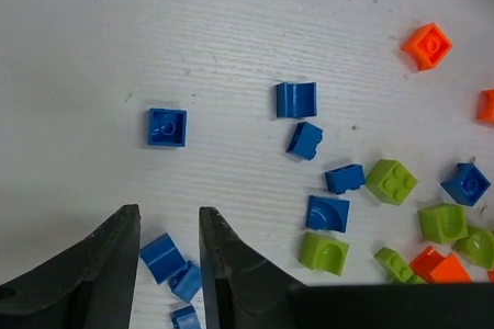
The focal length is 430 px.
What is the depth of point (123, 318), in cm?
11.2
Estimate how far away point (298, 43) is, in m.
0.201
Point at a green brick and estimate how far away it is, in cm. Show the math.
Position in the image: (390, 182)
Edges: (374, 166), (405, 197)
Span in the image = √((405 − 374)² + (197 − 166)²) = 44 px
Physical span ≈ 2.0 cm
Depth = focal length × physical span ÷ span in the image = 430 × 2.0 ÷ 44 = 19.5 cm
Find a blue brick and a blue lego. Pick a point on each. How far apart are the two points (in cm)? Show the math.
Blue brick: pixel (294, 95), depth ≈ 19.6 cm
Blue lego: pixel (468, 185), depth ≈ 21.3 cm
Gap across the image ≈ 10.0 cm
Depth gap = 21.3 − 19.6 = 1.7 cm
Straight-line distance = √(gap across the image² + depth gap²) = √(10.0² + 1.7²) = 10.1 cm
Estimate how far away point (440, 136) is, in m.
0.218
